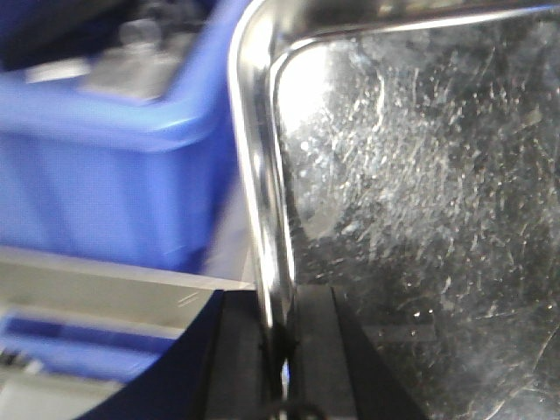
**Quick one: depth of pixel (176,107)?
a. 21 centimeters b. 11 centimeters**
a. 21 centimeters

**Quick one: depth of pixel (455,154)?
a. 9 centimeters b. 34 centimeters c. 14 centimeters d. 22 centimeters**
c. 14 centimeters

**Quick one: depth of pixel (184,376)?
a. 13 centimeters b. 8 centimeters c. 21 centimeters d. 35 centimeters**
b. 8 centimeters

